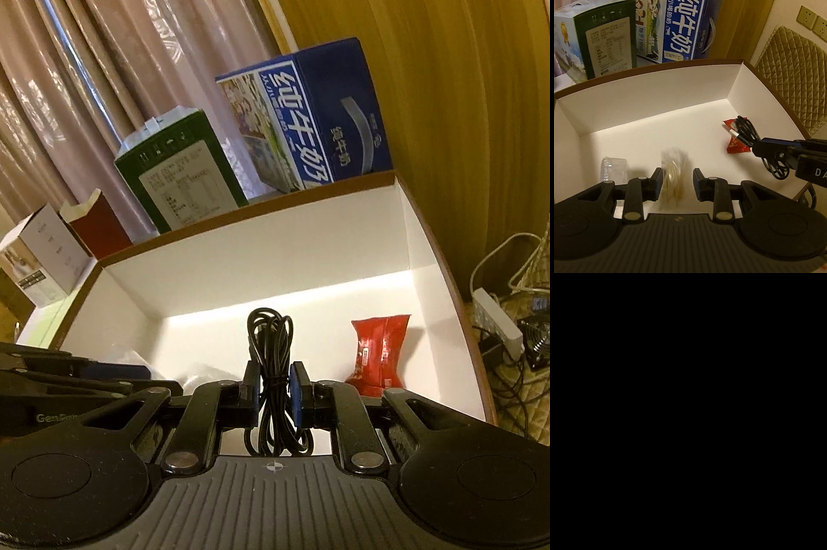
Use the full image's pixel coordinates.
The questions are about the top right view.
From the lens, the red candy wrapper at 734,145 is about 29 centimetres away.
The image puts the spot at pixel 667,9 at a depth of 26 centimetres.
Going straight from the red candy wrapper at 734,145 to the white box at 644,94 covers 18 centimetres.
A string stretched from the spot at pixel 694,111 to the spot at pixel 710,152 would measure 10 centimetres.
